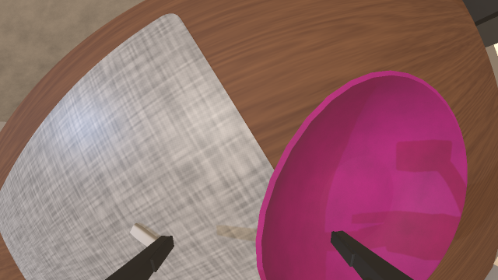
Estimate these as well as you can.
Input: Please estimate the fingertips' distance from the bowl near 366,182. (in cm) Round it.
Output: 11 centimeters
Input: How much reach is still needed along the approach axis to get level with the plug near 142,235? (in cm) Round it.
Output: 2 centimeters
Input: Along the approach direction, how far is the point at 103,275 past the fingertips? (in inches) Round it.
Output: 1 inch
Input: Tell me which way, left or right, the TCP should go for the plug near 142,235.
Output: Left
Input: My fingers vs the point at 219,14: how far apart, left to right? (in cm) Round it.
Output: 3 centimeters left
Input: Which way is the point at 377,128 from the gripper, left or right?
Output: Right
